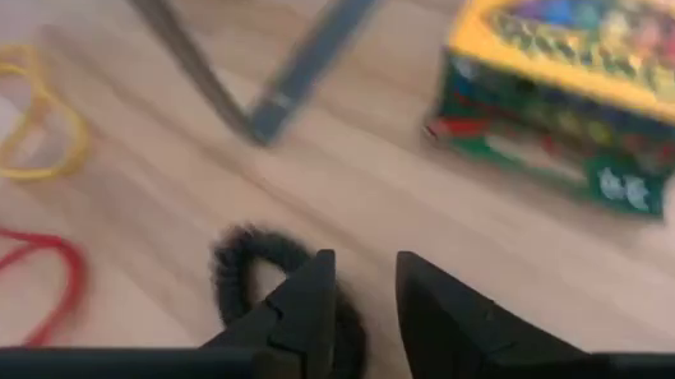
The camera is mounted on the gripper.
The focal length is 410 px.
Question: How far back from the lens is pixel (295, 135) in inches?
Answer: 5.7 inches.

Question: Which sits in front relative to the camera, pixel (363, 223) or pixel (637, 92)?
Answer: Pixel (637, 92).

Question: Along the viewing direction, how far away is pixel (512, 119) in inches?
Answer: 4.9 inches.

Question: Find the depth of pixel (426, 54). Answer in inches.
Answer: 5.9 inches.

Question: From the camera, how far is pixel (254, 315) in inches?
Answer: 2.7 inches.

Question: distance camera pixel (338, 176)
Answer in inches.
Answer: 5.4 inches.

